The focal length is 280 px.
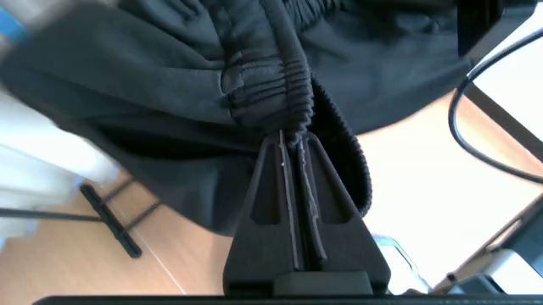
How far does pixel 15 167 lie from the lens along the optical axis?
86.4 cm

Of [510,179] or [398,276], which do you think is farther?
[510,179]

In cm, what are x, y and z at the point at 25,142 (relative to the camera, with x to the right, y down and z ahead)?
(-71.8, -2.9, 80.0)

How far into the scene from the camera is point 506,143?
4.275ft

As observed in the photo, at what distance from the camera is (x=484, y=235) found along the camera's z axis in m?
1.18

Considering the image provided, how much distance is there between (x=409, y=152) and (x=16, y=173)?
153.0 cm

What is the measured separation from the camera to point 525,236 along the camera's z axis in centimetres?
36.8

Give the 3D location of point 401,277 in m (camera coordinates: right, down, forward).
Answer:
(0.439, 0.415, 0.905)

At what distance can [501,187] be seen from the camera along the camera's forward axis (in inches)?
48.85

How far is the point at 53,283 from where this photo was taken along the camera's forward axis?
3.548ft

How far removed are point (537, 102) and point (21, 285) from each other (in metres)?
2.23

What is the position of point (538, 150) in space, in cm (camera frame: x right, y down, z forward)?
(124.0, -1.1, 125.6)

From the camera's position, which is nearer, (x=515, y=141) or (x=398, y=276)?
(x=398, y=276)

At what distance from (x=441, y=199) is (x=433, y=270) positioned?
309mm

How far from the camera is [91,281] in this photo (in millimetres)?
1088

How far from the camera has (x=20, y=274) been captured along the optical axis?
108.8cm

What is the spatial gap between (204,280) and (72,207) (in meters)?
0.66

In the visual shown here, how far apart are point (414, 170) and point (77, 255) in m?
1.50

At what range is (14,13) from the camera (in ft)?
1.73

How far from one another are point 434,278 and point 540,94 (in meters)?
0.87
